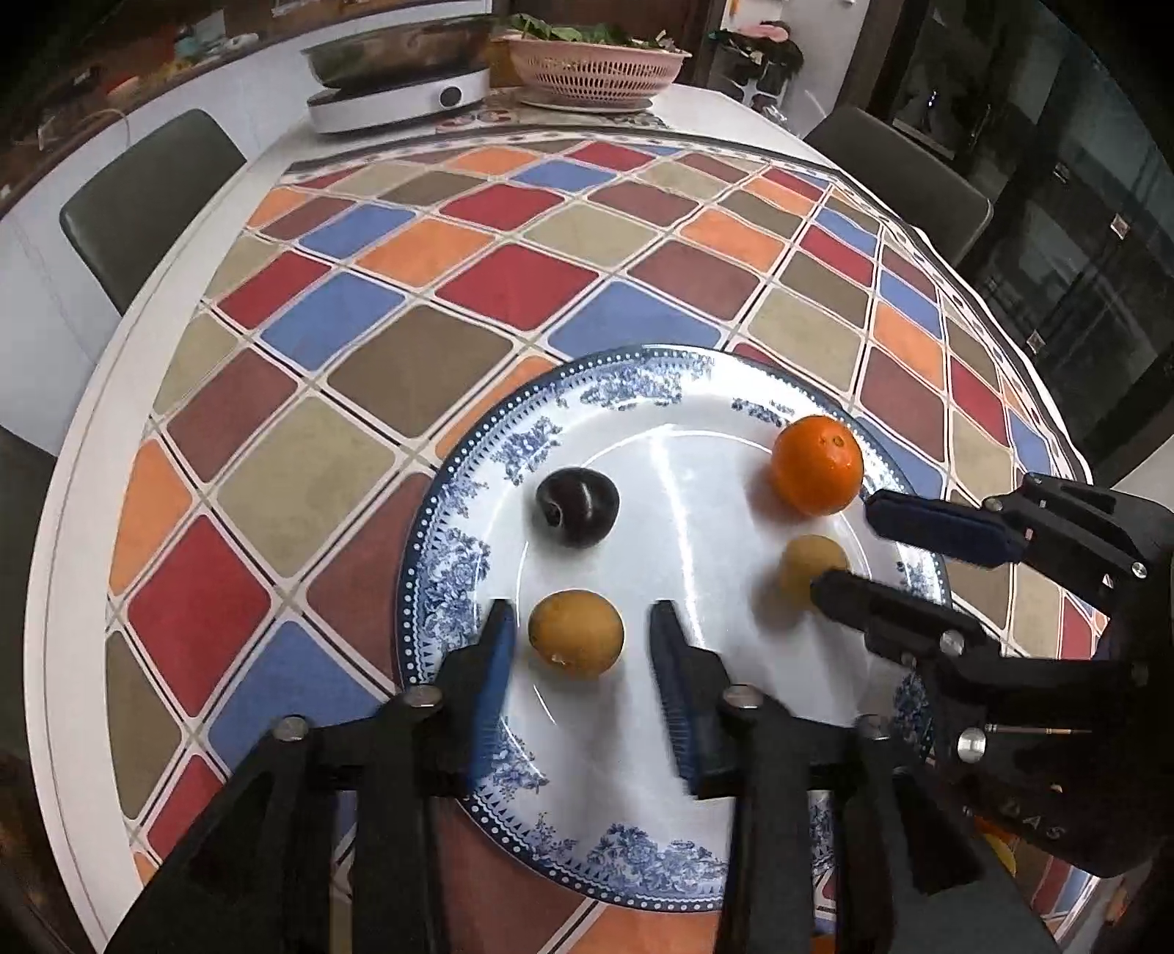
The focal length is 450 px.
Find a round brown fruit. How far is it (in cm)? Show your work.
Pixel: (577, 632)
Opposite edges: (533, 608), (620, 654)
Size in pixels = sqrt((620 - 533)^2 + (654 - 608)^2) = 98 px
True size: about 2.5 cm
Depth = focal length * true size / size in pixels = 450 * 2.5 / 98 = 11.5 cm
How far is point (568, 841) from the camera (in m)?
0.10
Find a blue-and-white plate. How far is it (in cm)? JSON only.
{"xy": [439, 579], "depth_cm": 13.7}
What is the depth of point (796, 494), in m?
0.16
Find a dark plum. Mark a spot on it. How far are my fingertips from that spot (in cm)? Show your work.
Where the fingertips would meet: pixel (581, 616), depth: about 13.1 cm
Dark plum: pixel (577, 505), depth: about 14.2 cm
Ahead = object depth - fingertip depth = 14.2 - 13.1 = 1.1 cm
Right of the fingertips: about -0.1 cm
Down from the fingertips: about -3.3 cm
Straight-line distance = sqrt(ahead^2 + right^2 + down^2) = sqrt(1.1^2 + (-0.1)^2 + (-3.3)^2) = 3.5 cm
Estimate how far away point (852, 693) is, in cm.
13.6
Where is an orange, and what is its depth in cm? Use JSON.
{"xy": [819, 464], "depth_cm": 14.8}
